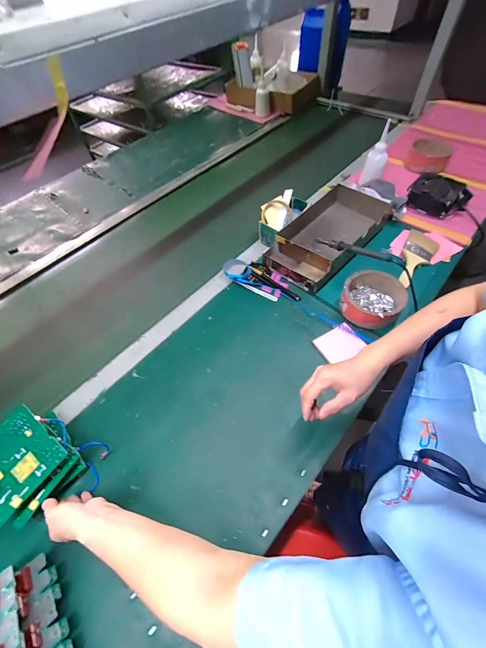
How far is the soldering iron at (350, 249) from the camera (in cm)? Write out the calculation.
Opposite edges: (315, 240), (392, 258)
Real size across the view ~ 18.1 cm
Size in pixels = sqrt((392 - 315)**2 + (258 - 240)**2) = 79 px
Focal length ~ 270 px
Depth = focal length * real size / size in pixels = 270 * 18.1 / 79 = 61.9 cm
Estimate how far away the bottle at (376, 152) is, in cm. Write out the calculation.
Opposite edges: (389, 119), (363, 186)
Real size across the view ~ 20.8 cm
Size in pixels = sqrt((389 - 363)**2 + (186 - 119)**2) = 72 px
Depth = focal length * real size / size in pixels = 270 * 20.8 / 72 = 78.0 cm
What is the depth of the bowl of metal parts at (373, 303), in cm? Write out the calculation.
Opposite edges: (339, 299), (408, 299)
Real size across the view ~ 14.9 cm
Size in pixels = 408 - 339 = 69 px
Depth = focal length * real size / size in pixels = 270 * 14.9 / 69 = 58.3 cm
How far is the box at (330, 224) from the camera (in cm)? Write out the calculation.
Opposite edges: (285, 276), (368, 195)
Real size across the view ~ 30.2 cm
Size in pixels = sqrt((368 - 285)**2 + (276 - 195)**2) = 116 px
Depth = focal length * real size / size in pixels = 270 * 30.2 / 116 = 70.3 cm
